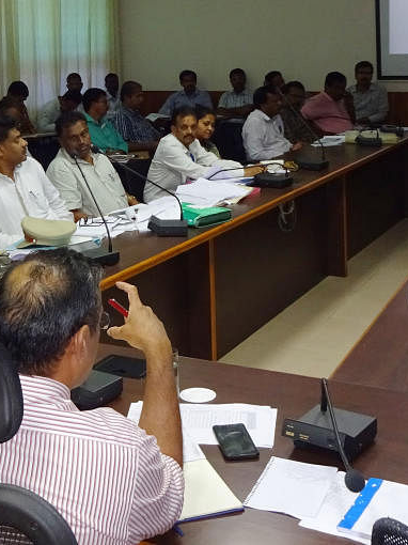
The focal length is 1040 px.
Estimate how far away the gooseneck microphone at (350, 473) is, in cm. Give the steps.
Opposite edges: (320, 381), (362, 489)
Real size across the view ≈ 20.3 cm
Size in the image = √((362 − 320)² + (489 − 381)²) = 116 px
Depth = focal length × real size / size in the image = 1040 × 20.3 / 116 = 182.0 cm
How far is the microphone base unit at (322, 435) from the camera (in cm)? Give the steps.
Opposite edges: (284, 421), (373, 443)
Real size across the view ≈ 17.0 cm
Size in the image = √((373 − 284)² + (443 − 421)²) = 92 px
Depth = focal length × real size / size in the image = 1040 × 17.0 / 92 = 192.2 cm
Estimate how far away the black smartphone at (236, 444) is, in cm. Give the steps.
Opposite edges: (218, 448), (259, 449)
Real size across the view ≈ 7.6 cm
Size in the image = √((259 − 218)² + (449 − 448)²) = 41 px
Depth = focal length × real size / size in the image = 1040 × 7.6 / 41 = 192.8 cm
